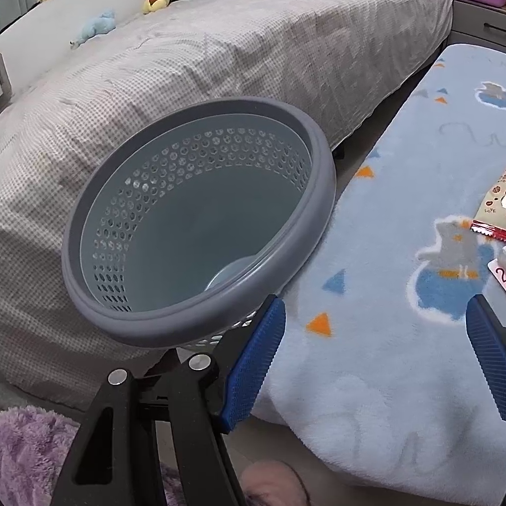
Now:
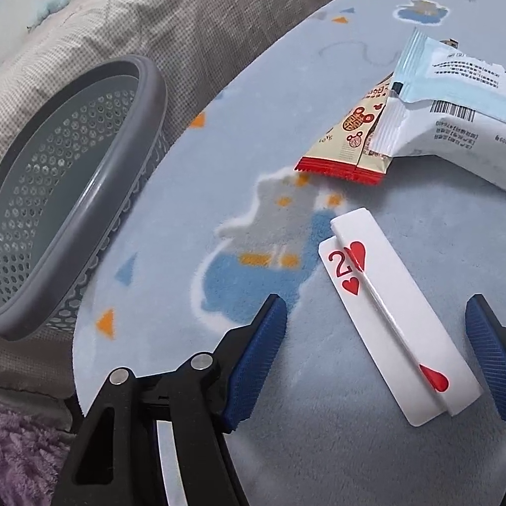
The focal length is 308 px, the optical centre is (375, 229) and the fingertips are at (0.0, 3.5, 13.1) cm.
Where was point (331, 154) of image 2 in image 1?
[498, 223]
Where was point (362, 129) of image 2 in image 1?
out of view
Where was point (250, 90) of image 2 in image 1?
[401, 155]
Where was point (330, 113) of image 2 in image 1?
[467, 182]
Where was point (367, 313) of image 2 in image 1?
out of view
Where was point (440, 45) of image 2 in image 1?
out of view
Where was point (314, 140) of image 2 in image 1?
[476, 207]
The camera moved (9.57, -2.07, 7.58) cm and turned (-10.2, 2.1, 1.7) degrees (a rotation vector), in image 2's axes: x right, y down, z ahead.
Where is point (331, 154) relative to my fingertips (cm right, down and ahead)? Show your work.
Match in image 1: (498, 223)
Lens distortion: small
With the camera's turn undone = (498, 223) rotated by (10.2, -2.1, -1.7) degrees = (486, 164)
Shift in x = 486 - 331 = 155 px
Pixels from centre = 486 - 375 = 111 px
Depth = (focal length · move right - pixels from centre · move ahead) / shift = (308 · 9.57 - 111 · 7.58) / 155 = (2947.56 - 841.38) / 155 = 2106.18 / 155 = 13.6 cm
Right of the camera = (x - centre x) · depth / focal length = (331 - 375) · 13.6 / 308 = -1.9 cm
Down from the camera = (y - centre y) · depth / focal length = (154 - 229) · 13.6 / 308 = -3.3 cm
From the fingertips = (right, down, depth) - fingertips = (-1.9, -3.3, 13.6) - (0.0, 3.5, 13.1) = (-1.9, -6.8, 0.5) cm
Is that point where the fingertips would close? no
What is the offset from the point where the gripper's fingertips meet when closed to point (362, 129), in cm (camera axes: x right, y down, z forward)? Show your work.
Match in image 1: out of view, so can't triangulate
Depth by eye ≈ 13.7 cm
Right of the camera ≈ -0.6 cm
Down from the camera ≈ -4.6 cm
From the fingertips = (right, down, depth) - fingertips = (-0.6, -4.6, 13.7) - (0.0, 3.5, 13.1) = (-0.6, -8.1, 0.6) cm
Is that point where the fingertips would close? no
